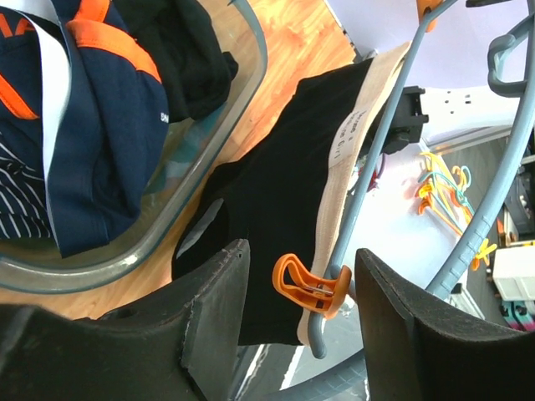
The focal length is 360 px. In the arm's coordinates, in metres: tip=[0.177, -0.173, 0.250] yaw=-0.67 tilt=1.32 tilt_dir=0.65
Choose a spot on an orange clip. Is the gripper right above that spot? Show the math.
Orange clip: pixel (310, 286)
Spot straight below the gripper: (105, 288)
Gap right in the picture ≈ 0.006 m
Gap up in the picture ≈ -0.014 m
Picture right, in the arm's axes = (cos(yaw), sin(yaw)) = (cos(-0.67), sin(-0.67)) = (0.784, -0.621)
Picture up, in the arm's axes = (-sin(yaw), cos(yaw)) = (0.621, 0.784)
Move = gap right * picture right + gap up * picture up = 0.006 * (0.784, -0.621) + (-0.014) * (0.621, 0.784) = (-0.004, -0.015) m
Target = tip + move = (0.177, -0.173) + (-0.004, -0.015) = (0.173, -0.188) m
Length of the move = sqrt((-0.004)^2 + (-0.015)^2) = 0.016 m
Lined up (within 0.02 m)? 0.016 < 0.02, so yes
